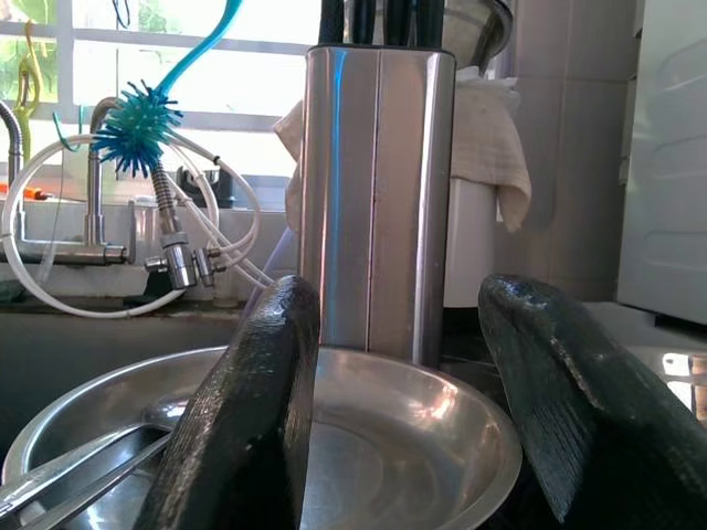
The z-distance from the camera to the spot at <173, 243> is 42.0 centimetres.
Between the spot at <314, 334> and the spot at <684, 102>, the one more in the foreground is the spot at <314, 334>.
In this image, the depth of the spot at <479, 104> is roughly 47.7 centimetres.
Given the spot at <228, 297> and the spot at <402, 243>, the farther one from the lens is the spot at <228, 297>.
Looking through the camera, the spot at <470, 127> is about 48.4 centimetres away.
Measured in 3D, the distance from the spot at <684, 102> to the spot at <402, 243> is 33.3 centimetres.
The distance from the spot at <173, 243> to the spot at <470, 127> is 33.5 centimetres.
